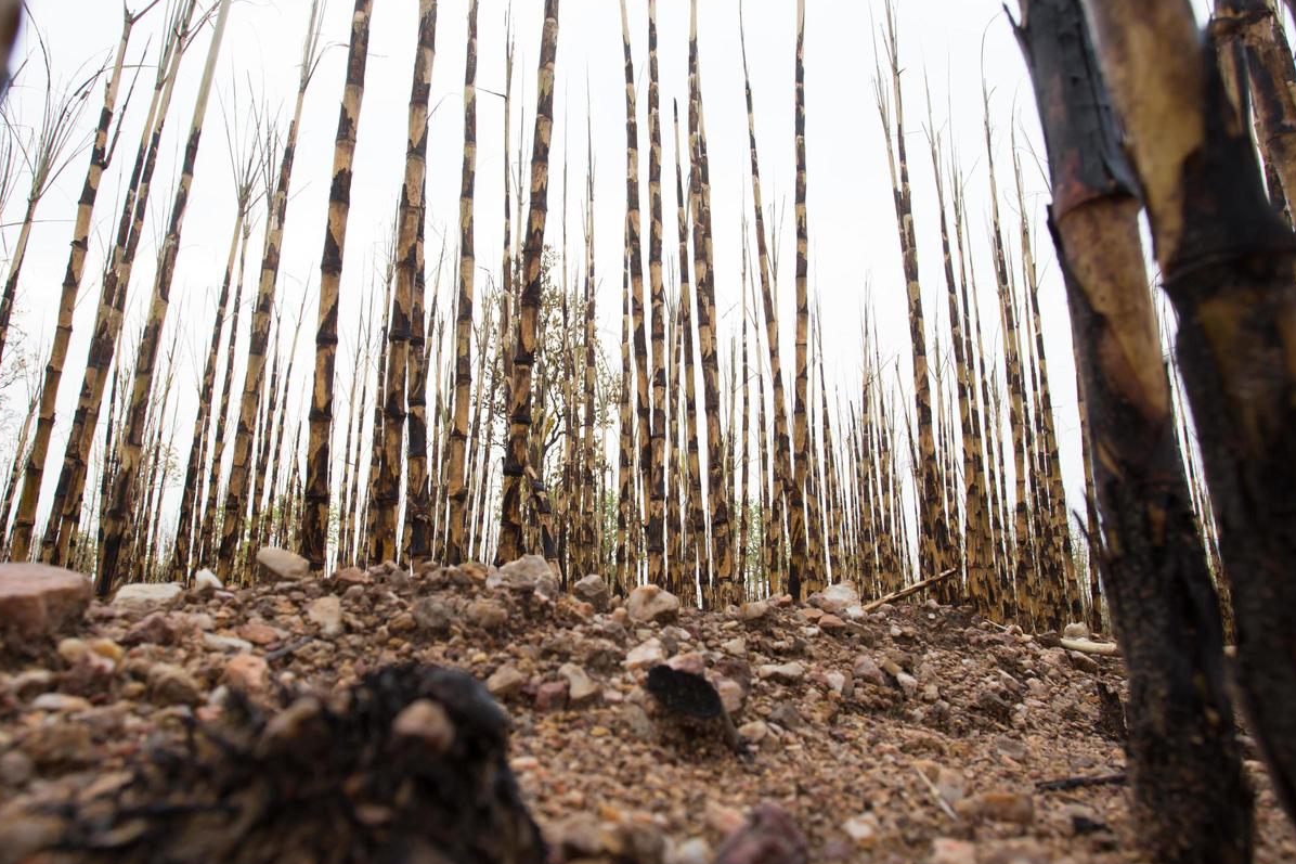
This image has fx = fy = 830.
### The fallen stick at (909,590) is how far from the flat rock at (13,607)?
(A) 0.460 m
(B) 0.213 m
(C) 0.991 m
(C)

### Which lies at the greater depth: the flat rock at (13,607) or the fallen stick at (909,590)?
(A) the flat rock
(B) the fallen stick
(B)

